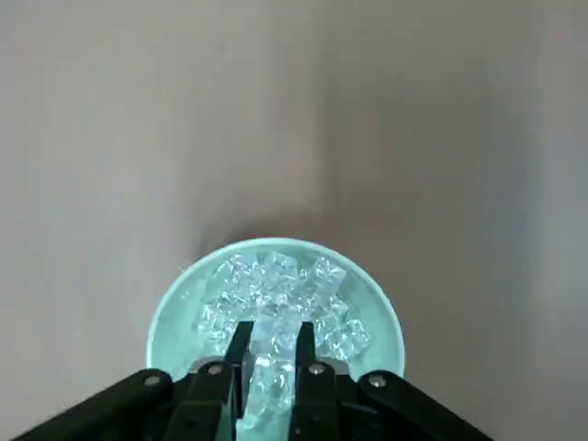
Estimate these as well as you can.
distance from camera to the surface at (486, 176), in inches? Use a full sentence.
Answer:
In this image, the depth of the surface at (486, 176) is roughly 9.0 inches.
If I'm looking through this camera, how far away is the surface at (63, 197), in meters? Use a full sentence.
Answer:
Seen from the camera, the surface at (63, 197) lies at a depth of 0.227 meters.
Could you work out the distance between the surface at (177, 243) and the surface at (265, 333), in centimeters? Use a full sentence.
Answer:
The distance from the surface at (177, 243) to the surface at (265, 333) is 8.1 centimeters.
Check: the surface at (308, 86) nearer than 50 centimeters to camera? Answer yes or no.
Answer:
Yes.
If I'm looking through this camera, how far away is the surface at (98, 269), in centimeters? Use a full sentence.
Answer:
Relative to the camera, the surface at (98, 269) sits at a depth of 23.3 centimeters.
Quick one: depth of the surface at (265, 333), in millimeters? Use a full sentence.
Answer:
From where the picture was taken, the surface at (265, 333) is about 218 millimeters away.
